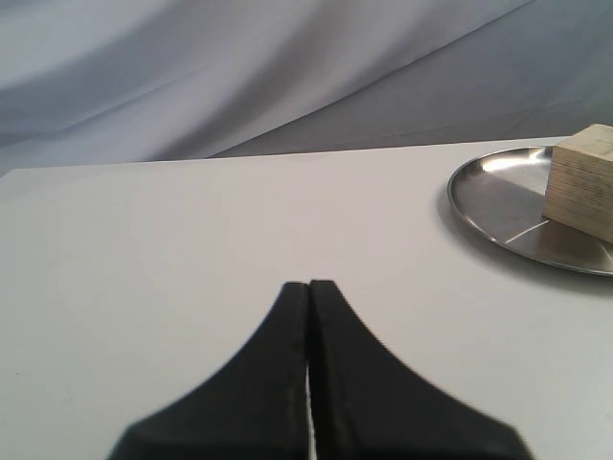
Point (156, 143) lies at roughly 0.91 meters from the camera.
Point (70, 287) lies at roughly 0.44 meters from the camera.
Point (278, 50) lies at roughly 0.85 meters from the camera.
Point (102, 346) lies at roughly 0.37 meters from the camera.
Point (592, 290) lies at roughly 0.37 meters from the camera.
